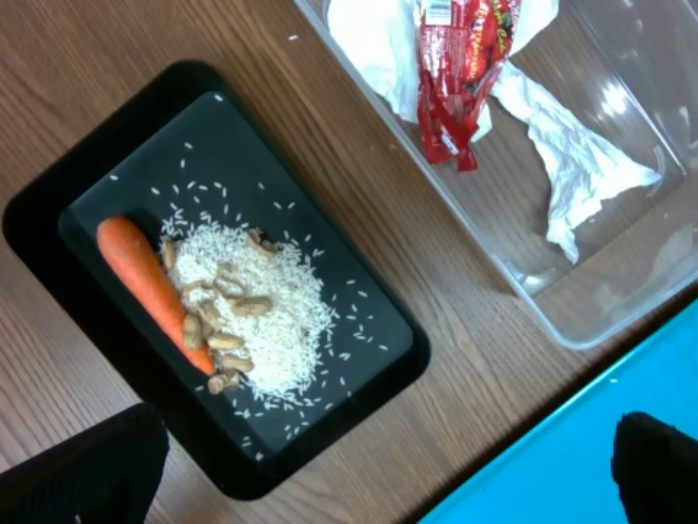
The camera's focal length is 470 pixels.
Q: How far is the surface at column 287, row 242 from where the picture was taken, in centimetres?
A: about 36.2 cm
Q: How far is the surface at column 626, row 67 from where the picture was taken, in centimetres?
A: about 32.8 cm
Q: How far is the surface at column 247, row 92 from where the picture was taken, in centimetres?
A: about 35.8 cm
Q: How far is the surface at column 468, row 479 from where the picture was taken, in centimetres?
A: about 36.0 cm
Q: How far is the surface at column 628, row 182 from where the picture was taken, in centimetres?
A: about 33.1 cm
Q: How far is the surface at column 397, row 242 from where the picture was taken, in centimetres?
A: about 35.9 cm
